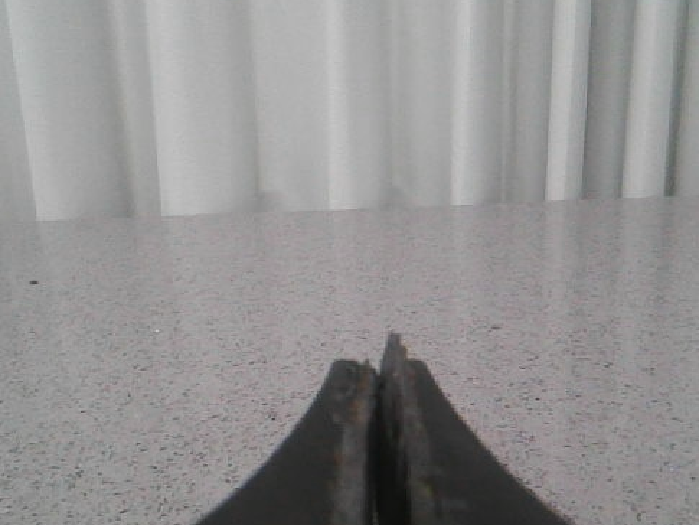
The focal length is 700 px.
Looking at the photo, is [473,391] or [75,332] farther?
[75,332]

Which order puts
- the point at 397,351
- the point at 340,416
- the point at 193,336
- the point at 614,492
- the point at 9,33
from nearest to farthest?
the point at 340,416 < the point at 397,351 < the point at 614,492 < the point at 193,336 < the point at 9,33

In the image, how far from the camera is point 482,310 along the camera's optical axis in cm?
46.0

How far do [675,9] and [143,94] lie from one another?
54.9 centimetres

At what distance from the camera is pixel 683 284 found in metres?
0.490

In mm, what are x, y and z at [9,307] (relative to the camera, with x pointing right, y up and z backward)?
(-237, -31, -509)

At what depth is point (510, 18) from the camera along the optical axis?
71.6cm

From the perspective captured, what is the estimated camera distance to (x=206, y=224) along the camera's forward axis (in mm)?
723

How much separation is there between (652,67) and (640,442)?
53.3cm

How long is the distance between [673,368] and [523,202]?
416 mm

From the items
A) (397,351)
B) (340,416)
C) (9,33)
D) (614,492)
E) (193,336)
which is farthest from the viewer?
(9,33)

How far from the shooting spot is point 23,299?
1.721ft

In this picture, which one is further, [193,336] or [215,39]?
[215,39]

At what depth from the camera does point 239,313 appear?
47.5 cm

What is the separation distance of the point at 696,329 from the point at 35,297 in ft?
1.471

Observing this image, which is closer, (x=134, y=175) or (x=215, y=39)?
(x=215, y=39)

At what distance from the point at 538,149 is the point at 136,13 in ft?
1.421

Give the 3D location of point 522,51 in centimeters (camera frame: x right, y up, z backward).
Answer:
(17.9, 21.9, -72.3)

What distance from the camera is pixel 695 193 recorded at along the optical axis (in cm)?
77.4

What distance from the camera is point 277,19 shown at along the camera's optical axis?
71.5cm

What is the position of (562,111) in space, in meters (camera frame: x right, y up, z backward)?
(0.223, 0.157, -0.728)

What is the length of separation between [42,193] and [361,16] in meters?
0.371

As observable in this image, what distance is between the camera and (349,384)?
0.110 m
